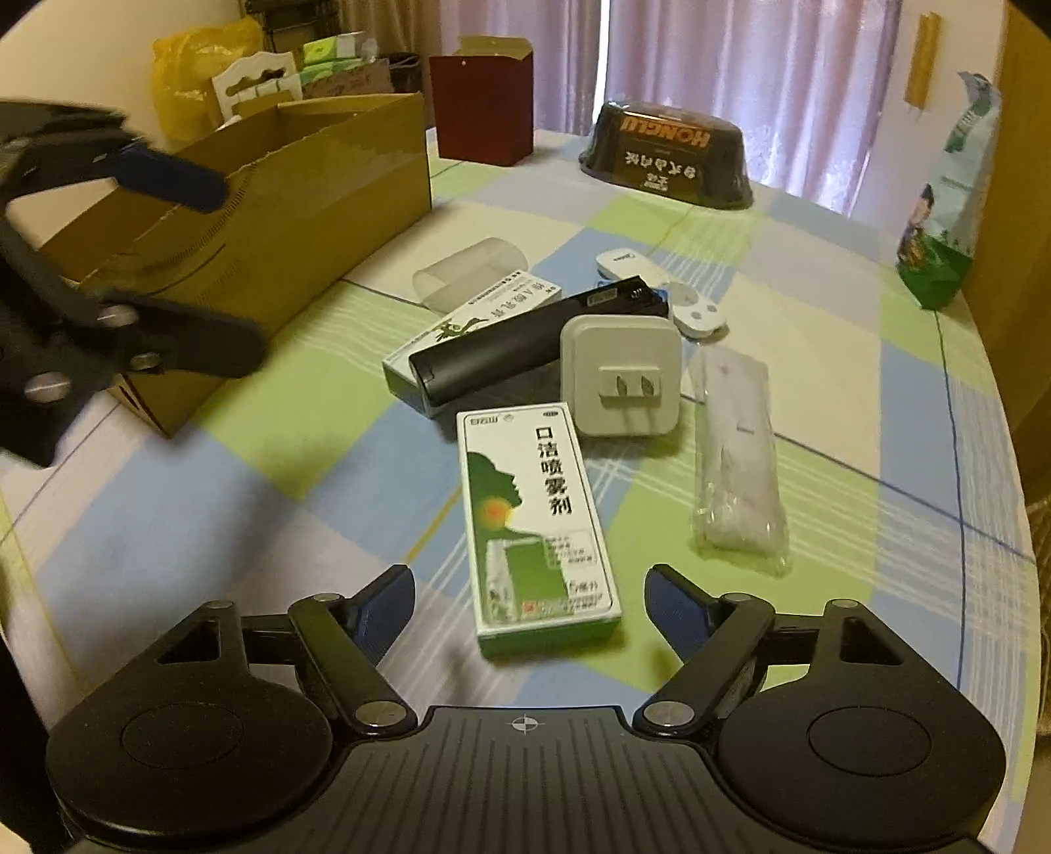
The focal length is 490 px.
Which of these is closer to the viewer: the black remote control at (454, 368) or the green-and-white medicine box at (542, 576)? green-and-white medicine box
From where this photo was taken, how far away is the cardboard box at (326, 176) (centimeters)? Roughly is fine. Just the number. 31
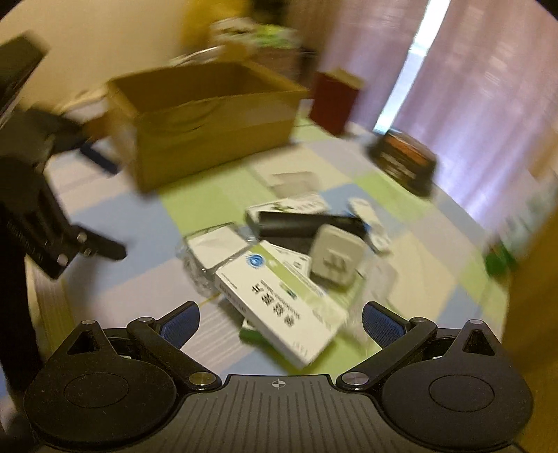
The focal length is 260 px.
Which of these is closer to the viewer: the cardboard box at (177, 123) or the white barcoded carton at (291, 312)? white barcoded carton
